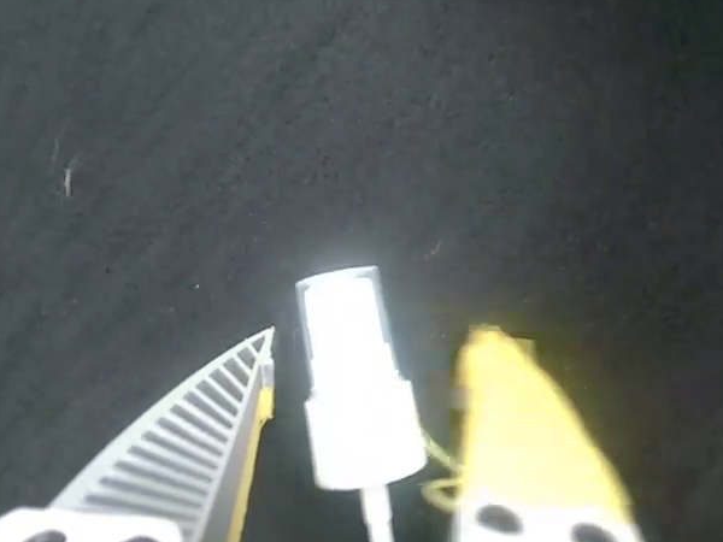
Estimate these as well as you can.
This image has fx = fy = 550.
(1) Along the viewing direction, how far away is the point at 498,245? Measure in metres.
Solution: About 0.125 metres from the camera.
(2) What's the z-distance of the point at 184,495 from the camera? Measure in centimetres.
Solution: Depth: 8.2 centimetres.
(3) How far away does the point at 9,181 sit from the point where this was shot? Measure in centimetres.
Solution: It's roughly 12.4 centimetres from the lens.
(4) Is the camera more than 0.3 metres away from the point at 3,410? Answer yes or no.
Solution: no
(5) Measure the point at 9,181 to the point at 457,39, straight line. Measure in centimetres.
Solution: Somewhere around 10.9 centimetres.
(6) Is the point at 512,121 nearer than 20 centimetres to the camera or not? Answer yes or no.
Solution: yes
